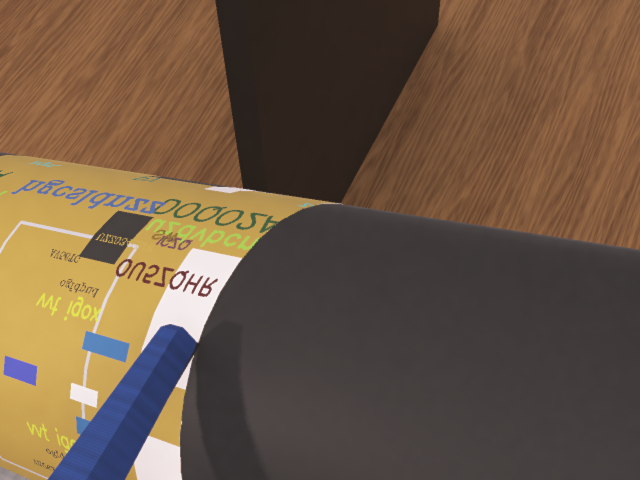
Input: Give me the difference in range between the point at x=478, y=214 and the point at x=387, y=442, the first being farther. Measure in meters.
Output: 1.57 metres.
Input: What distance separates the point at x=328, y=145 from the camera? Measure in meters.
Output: 1.57 metres.
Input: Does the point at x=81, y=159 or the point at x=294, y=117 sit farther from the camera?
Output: The point at x=81, y=159.
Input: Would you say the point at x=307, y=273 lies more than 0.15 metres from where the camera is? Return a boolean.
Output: True
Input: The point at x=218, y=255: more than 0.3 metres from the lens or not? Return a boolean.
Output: False
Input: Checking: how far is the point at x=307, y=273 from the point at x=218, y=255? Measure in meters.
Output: 0.02 metres.
